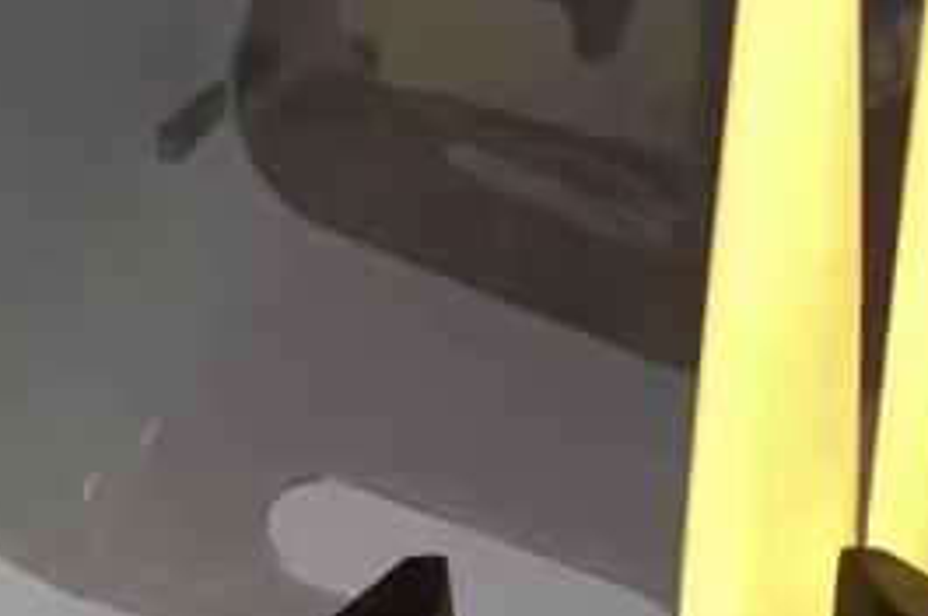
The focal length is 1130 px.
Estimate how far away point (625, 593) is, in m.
0.228
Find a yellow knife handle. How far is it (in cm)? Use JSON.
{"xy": [779, 393], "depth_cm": 11.0}
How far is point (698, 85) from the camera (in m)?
0.166
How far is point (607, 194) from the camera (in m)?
0.177
